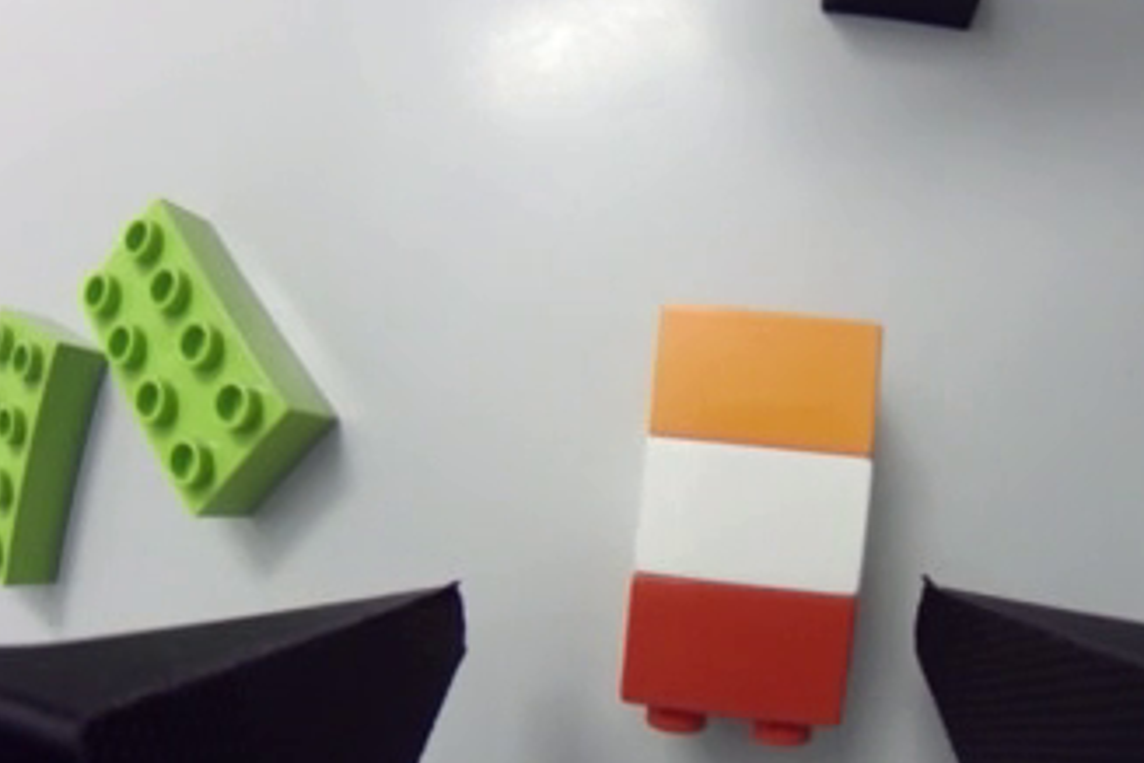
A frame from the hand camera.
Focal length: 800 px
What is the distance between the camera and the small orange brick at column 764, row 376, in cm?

About 10.9 centimeters.

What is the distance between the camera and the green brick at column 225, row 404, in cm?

About 13.1 centimeters.

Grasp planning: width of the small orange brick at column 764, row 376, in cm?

About 1.8 centimeters.

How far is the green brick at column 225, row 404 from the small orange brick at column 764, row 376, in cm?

About 9.9 centimeters.

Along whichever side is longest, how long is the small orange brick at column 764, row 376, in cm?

About 3.1 centimeters.

